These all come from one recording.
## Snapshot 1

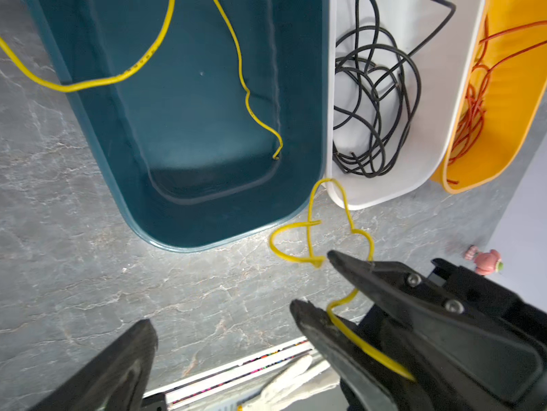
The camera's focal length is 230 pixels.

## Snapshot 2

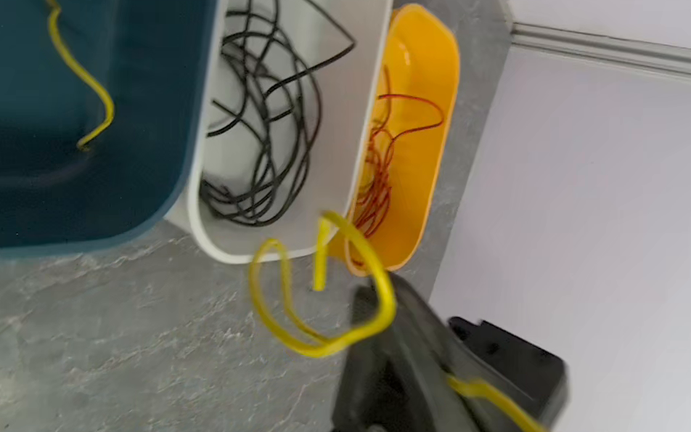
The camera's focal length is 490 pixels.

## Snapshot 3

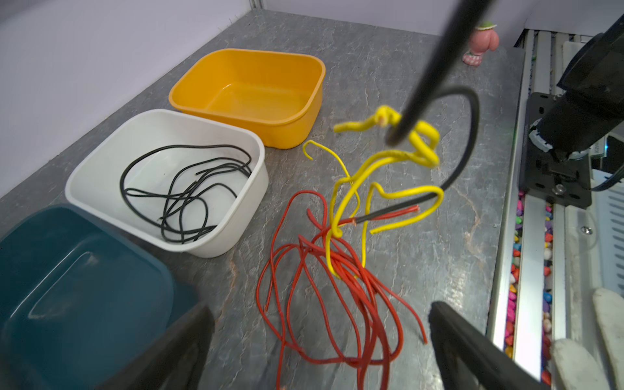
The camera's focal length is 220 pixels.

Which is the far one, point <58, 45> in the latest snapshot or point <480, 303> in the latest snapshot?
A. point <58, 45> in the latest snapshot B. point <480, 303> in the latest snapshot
A. point <58, 45> in the latest snapshot
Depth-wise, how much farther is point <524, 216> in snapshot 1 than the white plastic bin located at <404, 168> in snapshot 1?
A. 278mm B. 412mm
A. 278mm
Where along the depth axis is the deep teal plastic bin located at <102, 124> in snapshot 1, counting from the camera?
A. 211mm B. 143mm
B. 143mm
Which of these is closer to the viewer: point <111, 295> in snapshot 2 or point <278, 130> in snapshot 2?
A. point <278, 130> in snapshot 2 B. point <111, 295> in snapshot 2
B. point <111, 295> in snapshot 2
